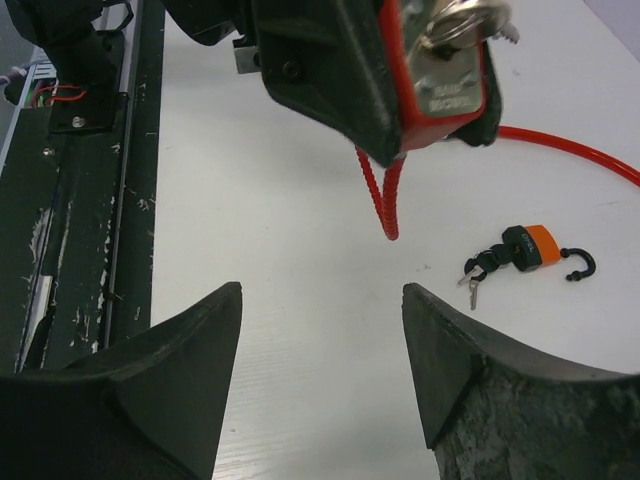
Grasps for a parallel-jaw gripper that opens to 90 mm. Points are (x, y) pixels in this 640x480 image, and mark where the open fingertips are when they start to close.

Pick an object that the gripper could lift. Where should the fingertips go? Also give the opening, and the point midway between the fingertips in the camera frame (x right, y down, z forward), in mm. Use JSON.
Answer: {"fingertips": [[489, 231], [510, 276]], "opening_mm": 53, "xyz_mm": [178, 9, 395]}

